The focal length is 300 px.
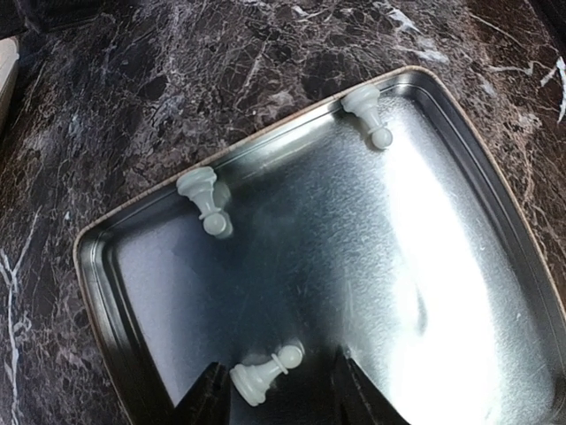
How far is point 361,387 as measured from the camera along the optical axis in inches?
2.77

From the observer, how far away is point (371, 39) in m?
0.13

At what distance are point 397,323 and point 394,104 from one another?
0.281ft

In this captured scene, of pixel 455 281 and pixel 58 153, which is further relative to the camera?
pixel 58 153

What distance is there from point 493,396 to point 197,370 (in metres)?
0.12

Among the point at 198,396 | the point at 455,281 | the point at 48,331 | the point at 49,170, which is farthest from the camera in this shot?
the point at 49,170

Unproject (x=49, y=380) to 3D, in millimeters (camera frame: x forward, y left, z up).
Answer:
(111, 118, -87)

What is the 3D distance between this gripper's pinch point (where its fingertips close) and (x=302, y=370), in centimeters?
0.8

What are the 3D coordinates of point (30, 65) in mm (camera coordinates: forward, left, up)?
(175, 206, 124)

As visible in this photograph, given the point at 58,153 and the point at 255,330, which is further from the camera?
the point at 58,153

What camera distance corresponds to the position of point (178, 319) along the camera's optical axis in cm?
10.8

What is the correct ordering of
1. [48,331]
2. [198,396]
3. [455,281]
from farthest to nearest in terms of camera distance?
[48,331] > [455,281] > [198,396]

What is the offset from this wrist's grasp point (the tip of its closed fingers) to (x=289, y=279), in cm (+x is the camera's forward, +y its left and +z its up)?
(1.3, -0.3, 3.1)

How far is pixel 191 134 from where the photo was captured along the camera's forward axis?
5.04 inches

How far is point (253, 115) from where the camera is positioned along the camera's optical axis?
125mm

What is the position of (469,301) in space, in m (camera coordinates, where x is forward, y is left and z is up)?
(0.093, -0.071, -0.032)

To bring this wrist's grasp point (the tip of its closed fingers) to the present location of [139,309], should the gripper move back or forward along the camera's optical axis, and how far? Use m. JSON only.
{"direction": "forward", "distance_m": 0.018}

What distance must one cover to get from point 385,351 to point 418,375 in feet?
0.06

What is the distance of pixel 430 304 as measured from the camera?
96 millimetres

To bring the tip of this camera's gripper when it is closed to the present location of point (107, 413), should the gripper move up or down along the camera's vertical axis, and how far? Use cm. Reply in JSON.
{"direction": "down", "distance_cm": 3.7}

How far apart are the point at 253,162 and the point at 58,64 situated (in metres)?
0.18

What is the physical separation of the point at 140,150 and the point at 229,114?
1.79 inches

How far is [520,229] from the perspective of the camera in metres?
0.09

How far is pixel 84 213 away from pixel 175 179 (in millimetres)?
59

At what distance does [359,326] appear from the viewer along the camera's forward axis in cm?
9.8

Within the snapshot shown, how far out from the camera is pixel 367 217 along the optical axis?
4.20 inches

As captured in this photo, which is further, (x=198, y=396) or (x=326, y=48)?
(x=326, y=48)
